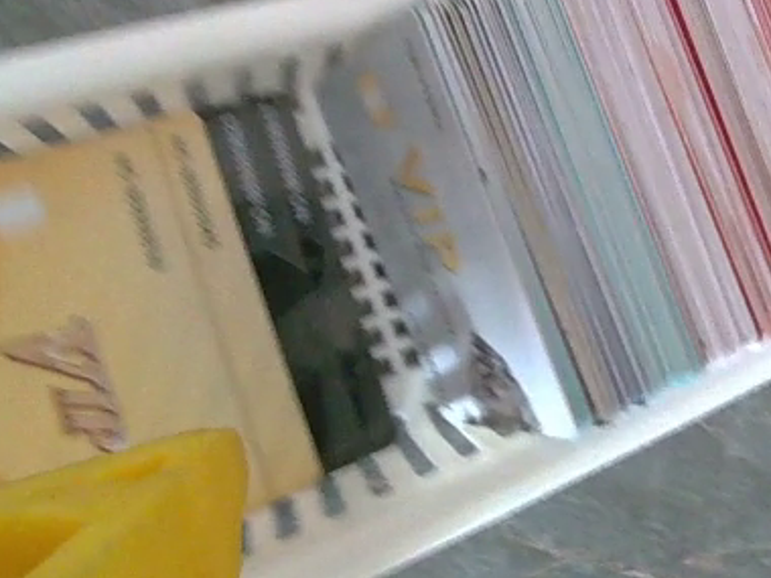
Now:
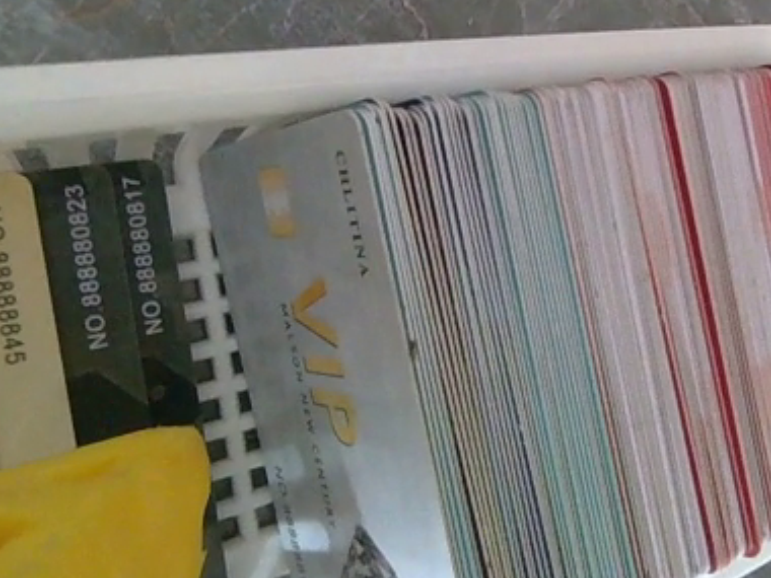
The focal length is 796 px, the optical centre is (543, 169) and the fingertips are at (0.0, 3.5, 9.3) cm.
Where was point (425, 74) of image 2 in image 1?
out of view
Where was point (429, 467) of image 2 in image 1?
[511, 265]
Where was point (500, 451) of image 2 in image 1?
[563, 248]
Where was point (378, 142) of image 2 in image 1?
[433, 28]
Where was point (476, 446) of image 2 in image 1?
[544, 244]
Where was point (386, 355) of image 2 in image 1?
[466, 188]
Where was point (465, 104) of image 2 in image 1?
out of view
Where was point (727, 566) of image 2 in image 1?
out of view
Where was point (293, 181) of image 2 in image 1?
[380, 79]
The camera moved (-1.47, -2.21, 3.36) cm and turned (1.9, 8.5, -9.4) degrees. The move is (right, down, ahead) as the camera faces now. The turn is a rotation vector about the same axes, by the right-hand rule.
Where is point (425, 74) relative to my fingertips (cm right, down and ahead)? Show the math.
Same point in image 1: out of view, so can't triangulate
Estimated depth ≈ 12.6 cm
Right of the camera = (x - centre x) · depth / focal length = (425 - 543) · 12.6 / 796 = -1.9 cm
Down from the camera = (y - centre y) · depth / focal length = (74 - 169) · 12.6 / 796 = -1.5 cm
Offset = (right, down, depth) - fingertips = (-1.9, -1.5, 12.6) - (0.0, 3.5, 9.3) = (-1.9, -5.0, 3.3) cm
Would the fingertips close on that exact spot? no
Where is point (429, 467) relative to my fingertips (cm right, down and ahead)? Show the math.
Same point in image 1: (511, 265)
Lens distortion: small
Without the rotation = (511, 265) rotated by (-1.9, -8.5, 9.4) degrees = (373, 277)
Parallax in y = 277 - 467 = -190 px
Pixels from centre = 277 - 169 = 108 px
Depth = (focal length · move down - pixels from centre · move ahead) / parallax = (796 · (-2.21) - 108 · 3.36) / (-190) = (-1759.16 - 362.88) / (-190) = -2122.04 / (-190) = 11.2 cm
Right of the camera = (x - centre x) · depth / focal length = (429 - 543) · 11.2 / 796 = -1.6 cm
Down from the camera = (y - centre y) · depth / focal length = (467 - 169) · 11.2 / 796 = 4.2 cm
Offset = (right, down, depth) - fingertips = (-1.6, 4.2, 11.2) - (0.0, 3.5, 9.3) = (-1.6, 0.7, 1.9) cm
Would the fingertips close on that exact spot? maybe
